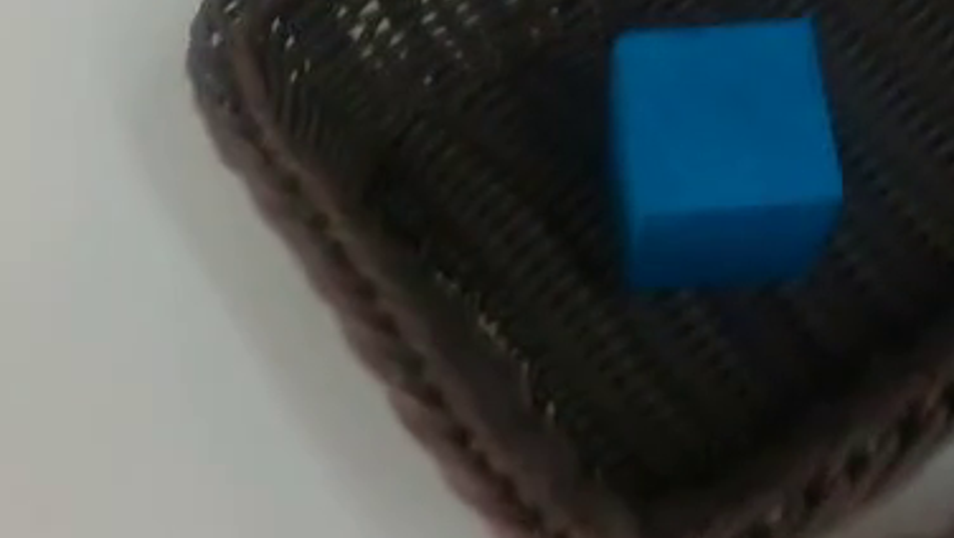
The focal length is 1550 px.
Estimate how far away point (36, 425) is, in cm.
40.4
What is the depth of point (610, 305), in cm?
40.6
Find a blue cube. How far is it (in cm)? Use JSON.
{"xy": [729, 189], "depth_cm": 36.1}
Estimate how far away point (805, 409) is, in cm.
39.5
